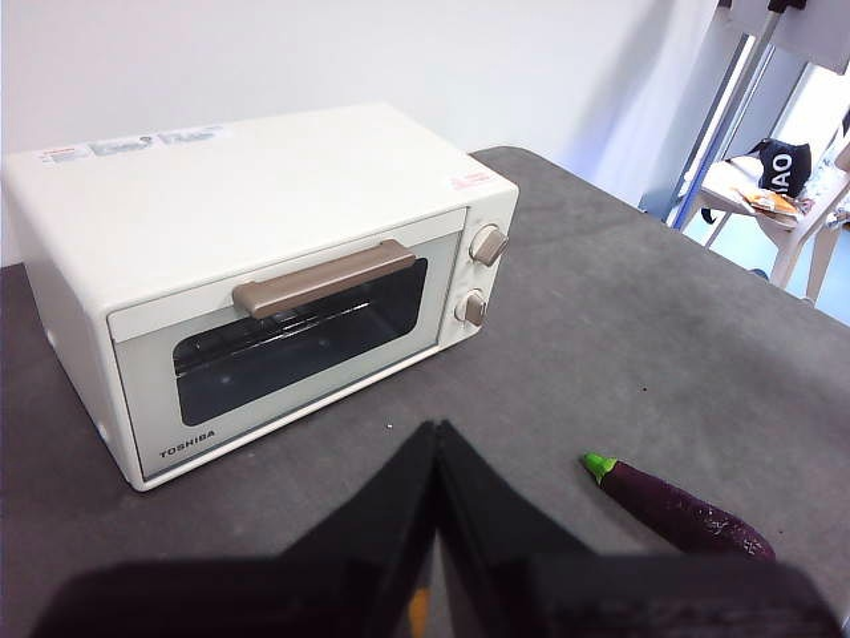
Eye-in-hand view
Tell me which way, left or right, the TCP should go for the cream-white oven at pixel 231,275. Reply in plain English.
To grasp the cream-white oven at pixel 231,275, the jaws have to slide left.
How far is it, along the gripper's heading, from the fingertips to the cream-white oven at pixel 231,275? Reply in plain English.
The approach depth from the fingertips to the cream-white oven at pixel 231,275 is about 265 mm.
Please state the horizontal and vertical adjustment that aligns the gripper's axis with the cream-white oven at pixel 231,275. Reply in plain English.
To line the gripper up with the cream-white oven at pixel 231,275 in its own frame, it should move 131 mm to the left and 38 mm down.
